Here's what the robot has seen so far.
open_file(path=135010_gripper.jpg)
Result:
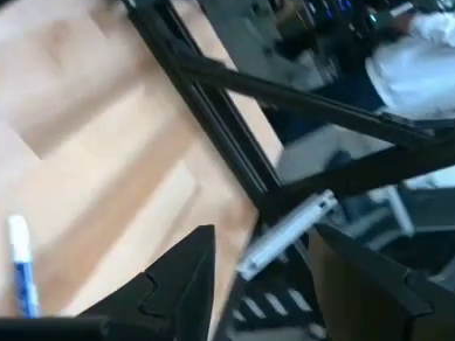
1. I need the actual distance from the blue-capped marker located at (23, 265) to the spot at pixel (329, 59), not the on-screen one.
281.9 centimetres.
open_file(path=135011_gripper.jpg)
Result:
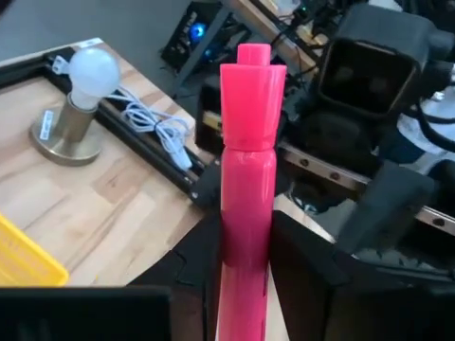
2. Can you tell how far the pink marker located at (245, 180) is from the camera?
9.0 centimetres.
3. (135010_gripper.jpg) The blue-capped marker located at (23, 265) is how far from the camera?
24.7 centimetres.
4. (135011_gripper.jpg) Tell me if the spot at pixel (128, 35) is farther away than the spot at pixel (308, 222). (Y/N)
Y.
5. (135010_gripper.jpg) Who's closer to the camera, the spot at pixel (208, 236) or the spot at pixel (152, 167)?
The spot at pixel (208, 236).
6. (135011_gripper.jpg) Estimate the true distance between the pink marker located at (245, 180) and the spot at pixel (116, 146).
43.9 centimetres.
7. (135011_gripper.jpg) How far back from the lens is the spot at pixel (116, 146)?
48.7 centimetres.
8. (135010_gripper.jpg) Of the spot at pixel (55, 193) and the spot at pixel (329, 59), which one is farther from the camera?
The spot at pixel (329, 59).
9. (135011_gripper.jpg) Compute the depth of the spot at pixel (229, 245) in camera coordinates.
9.5 centimetres.
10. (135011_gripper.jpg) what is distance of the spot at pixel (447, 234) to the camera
17.2 centimetres.
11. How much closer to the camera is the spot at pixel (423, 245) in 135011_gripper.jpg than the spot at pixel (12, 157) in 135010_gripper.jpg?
9.2 centimetres.
